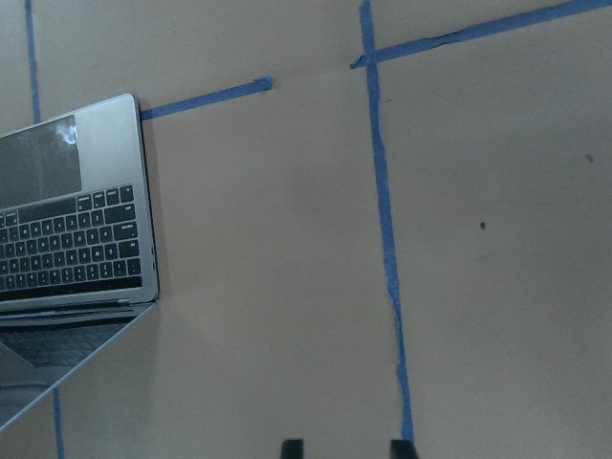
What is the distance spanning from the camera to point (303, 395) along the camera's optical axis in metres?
0.383

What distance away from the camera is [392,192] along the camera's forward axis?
35.5 centimetres

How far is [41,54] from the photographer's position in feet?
1.675

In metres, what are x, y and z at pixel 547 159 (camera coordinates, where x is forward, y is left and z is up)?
(0.313, -0.170, 0.049)

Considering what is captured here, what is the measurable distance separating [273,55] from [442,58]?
147 millimetres

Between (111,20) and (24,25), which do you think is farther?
(24,25)

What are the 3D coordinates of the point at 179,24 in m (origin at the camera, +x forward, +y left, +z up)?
(0.436, 0.126, 0.201)

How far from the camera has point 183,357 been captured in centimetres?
43.1

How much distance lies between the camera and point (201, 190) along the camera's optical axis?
1.392ft

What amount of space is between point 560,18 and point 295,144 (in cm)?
21.7

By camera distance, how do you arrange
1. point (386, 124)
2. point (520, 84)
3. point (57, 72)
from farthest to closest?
point (57, 72), point (386, 124), point (520, 84)

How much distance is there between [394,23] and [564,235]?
8.17 inches

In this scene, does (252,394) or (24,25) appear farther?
(24,25)

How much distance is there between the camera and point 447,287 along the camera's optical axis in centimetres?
33.8

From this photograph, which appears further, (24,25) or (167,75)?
(24,25)

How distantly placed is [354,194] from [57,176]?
0.337m

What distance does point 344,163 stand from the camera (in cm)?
37.0

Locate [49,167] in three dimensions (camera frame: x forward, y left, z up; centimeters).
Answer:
(49.2, 28.7, 6.7)

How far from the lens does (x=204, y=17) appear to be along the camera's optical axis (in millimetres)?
425

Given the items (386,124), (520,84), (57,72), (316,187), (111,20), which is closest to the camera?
(520,84)

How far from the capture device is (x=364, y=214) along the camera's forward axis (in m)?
0.363

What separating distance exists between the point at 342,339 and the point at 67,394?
13.14 inches

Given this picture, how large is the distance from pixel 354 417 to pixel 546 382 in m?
0.149
